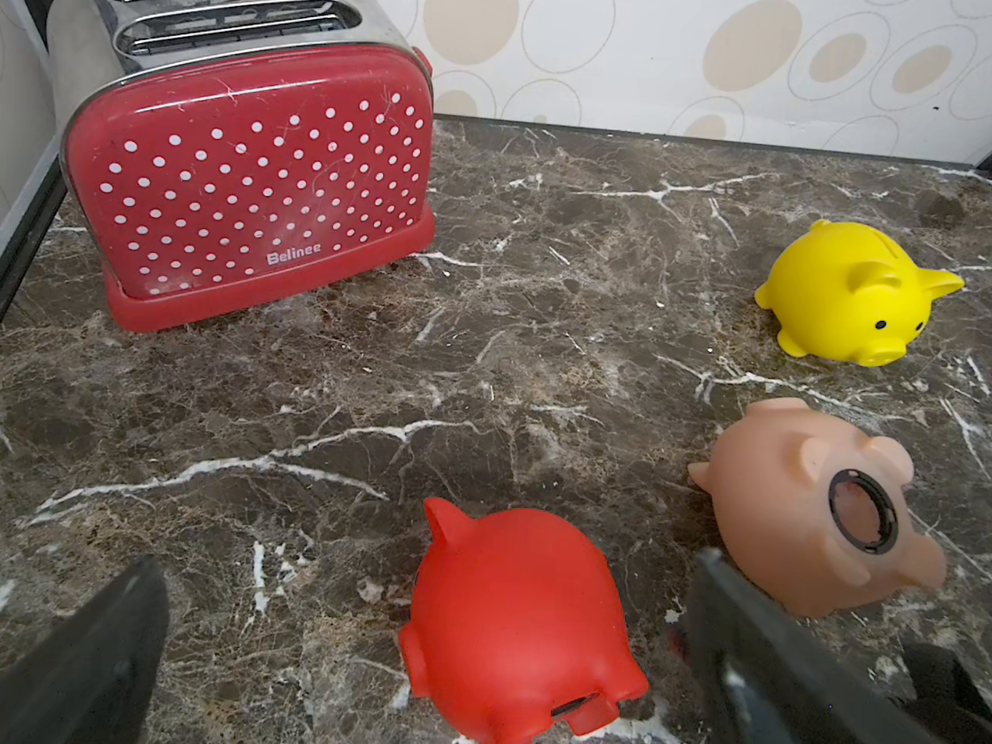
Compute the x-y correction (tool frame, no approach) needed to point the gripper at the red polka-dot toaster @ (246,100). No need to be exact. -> 4 inches to the left, 2 inches up
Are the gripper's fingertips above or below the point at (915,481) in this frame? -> below
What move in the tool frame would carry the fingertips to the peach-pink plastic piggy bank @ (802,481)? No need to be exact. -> 9 inches to the right, 5 inches down, 6 inches forward
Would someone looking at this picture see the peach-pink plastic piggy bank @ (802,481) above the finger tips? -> yes
